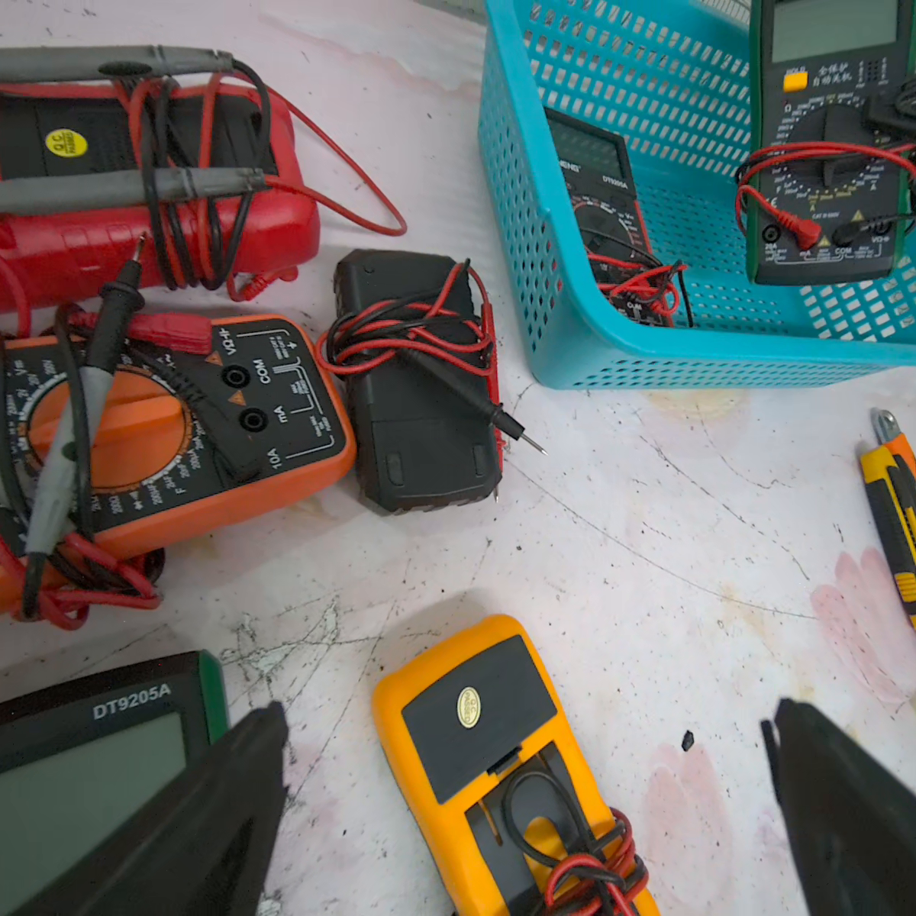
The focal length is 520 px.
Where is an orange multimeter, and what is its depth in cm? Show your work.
Pixel: (493, 777)
Opposite edges: (414, 816), (572, 733)
Apparent size = sqrt((572 - 414)**2 + (816 - 733)**2) = 178 px
True size ~ 6.6 cm
Distance = focal length * true size / apparent size = 520 * 6.6 / 178 = 19.3 cm
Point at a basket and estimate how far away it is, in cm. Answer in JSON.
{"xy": [646, 71], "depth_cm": 37.7}
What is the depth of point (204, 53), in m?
0.211
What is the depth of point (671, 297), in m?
0.331
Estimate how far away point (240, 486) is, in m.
0.191
